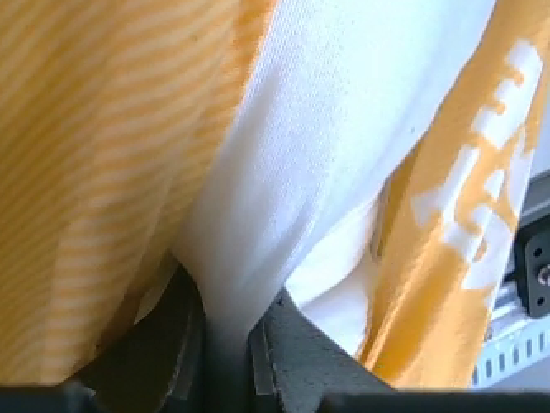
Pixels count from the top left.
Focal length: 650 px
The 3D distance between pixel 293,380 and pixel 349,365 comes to 0.4 inches.
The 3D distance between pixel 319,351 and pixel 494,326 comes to 14.3 inches.
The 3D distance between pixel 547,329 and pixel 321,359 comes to 16.3 inches.
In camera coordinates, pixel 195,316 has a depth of 4.1 inches.
